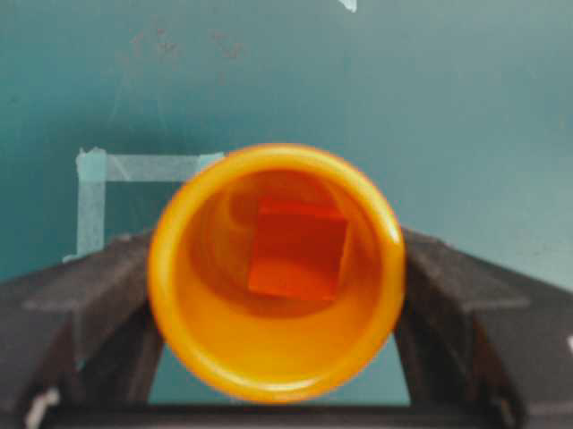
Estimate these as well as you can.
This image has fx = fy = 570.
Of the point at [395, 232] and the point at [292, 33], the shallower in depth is the point at [395, 232].
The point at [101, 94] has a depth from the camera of 25 centimeters.
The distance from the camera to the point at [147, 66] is 25 centimeters.
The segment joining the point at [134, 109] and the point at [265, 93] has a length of 6 centimeters.
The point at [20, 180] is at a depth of 25 centimeters.
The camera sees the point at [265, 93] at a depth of 25 centimeters.
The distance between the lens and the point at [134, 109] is 25 centimeters.
